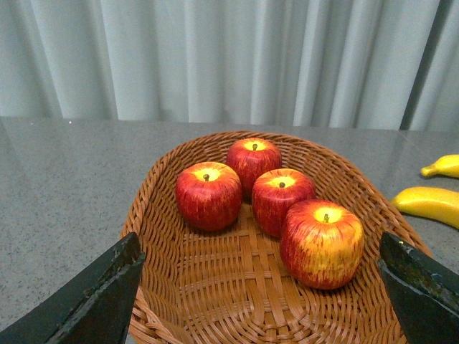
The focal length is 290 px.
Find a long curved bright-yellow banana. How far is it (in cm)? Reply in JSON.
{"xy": [435, 203], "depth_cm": 34.5}
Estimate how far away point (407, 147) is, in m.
0.554
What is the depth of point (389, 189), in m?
0.419
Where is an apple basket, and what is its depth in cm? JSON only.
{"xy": [220, 287], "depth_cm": 24.7}
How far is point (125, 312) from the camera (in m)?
0.086
